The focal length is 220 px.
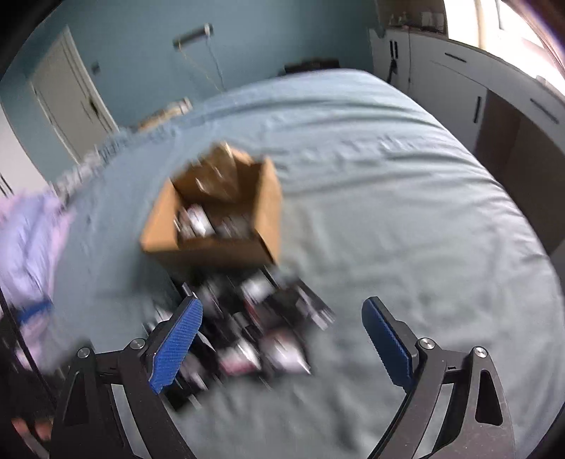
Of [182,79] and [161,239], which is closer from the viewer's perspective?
[161,239]

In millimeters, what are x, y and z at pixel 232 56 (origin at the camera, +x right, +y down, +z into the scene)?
(-335, -1390, 1246)

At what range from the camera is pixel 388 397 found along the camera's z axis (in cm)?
16.8

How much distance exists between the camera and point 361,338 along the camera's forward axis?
222 mm

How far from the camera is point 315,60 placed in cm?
125.0

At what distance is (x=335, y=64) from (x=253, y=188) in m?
1.580

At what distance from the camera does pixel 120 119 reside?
1550 millimetres

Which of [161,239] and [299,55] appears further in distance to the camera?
[299,55]

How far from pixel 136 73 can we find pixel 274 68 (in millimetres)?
1242

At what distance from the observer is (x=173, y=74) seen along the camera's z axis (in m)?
1.309

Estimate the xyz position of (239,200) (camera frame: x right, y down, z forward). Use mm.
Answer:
(-65, -66, 391)

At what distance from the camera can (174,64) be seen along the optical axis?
4.077 feet

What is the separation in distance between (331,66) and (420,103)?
2.389 feet

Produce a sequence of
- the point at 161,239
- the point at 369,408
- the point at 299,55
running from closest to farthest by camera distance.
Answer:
the point at 369,408 → the point at 161,239 → the point at 299,55

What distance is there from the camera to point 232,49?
1203mm

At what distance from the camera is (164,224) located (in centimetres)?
33.1

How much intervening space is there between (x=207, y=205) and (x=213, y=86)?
5.203ft
